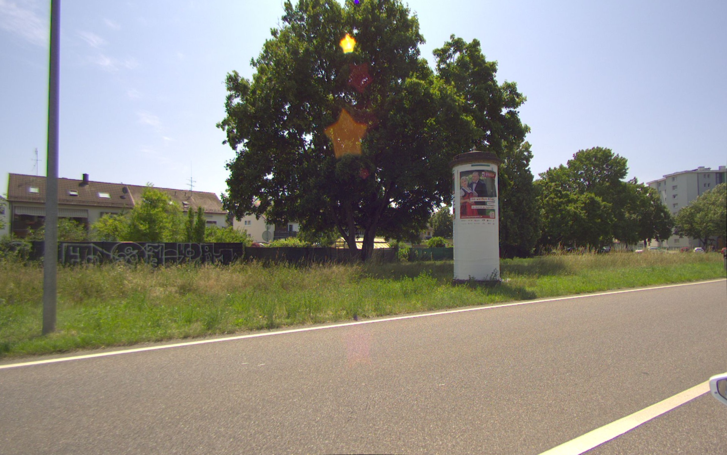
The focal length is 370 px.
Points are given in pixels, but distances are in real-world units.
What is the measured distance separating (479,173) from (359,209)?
1578cm

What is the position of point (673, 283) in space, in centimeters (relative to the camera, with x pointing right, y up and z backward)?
(1062, -175, -1287)

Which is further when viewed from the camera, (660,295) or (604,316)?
(660,295)

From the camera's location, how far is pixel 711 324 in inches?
259

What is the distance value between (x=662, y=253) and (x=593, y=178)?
183 ft

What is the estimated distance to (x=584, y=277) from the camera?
1355 cm

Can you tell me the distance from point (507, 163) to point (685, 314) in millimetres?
39920

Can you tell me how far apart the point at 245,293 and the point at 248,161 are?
12181mm

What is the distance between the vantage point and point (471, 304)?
8439 millimetres

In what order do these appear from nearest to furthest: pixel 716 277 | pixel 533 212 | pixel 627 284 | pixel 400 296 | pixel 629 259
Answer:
pixel 400 296
pixel 627 284
pixel 716 277
pixel 629 259
pixel 533 212

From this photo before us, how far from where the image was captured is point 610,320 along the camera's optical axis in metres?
6.81

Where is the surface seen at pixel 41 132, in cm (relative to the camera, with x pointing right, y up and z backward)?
(-466, 135, -535)

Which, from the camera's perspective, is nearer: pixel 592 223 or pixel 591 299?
pixel 591 299

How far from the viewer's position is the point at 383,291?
9.28 metres

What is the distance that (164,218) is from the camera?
934 inches

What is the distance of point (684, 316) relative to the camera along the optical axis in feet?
24.0

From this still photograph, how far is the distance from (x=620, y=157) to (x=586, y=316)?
80.1 meters

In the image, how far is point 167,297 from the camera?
837 centimetres

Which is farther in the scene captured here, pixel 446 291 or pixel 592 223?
pixel 592 223

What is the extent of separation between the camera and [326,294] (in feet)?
31.0

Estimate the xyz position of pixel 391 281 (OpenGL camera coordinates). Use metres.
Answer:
(0.78, -1.50, -11.40)

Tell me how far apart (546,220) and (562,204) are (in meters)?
11.7

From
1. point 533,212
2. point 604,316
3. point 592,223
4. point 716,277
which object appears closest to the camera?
point 604,316
